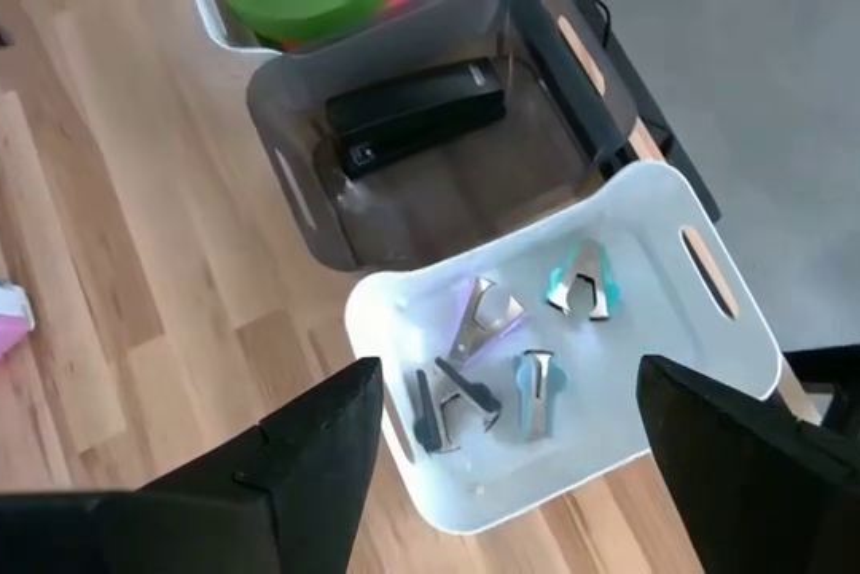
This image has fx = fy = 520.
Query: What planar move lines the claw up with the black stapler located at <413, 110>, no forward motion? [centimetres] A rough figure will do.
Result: 5 to the left and 5 up
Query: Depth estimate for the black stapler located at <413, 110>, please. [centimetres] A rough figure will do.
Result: 32
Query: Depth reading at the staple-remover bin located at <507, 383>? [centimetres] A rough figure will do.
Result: 32
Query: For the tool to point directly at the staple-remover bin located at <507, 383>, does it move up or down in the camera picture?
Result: down
